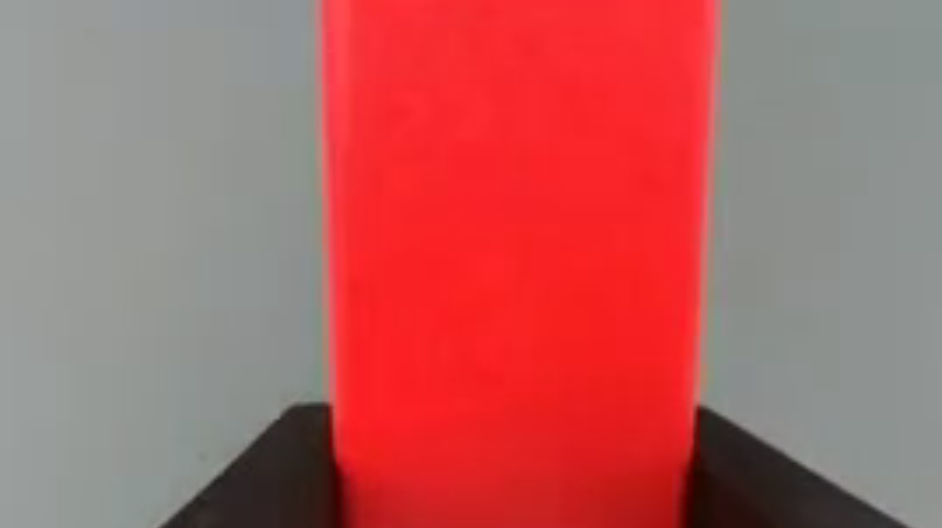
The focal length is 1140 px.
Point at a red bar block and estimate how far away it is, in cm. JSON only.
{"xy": [513, 75], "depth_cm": 9.0}
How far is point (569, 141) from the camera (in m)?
0.091
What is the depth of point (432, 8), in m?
0.089
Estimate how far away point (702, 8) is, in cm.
8.8
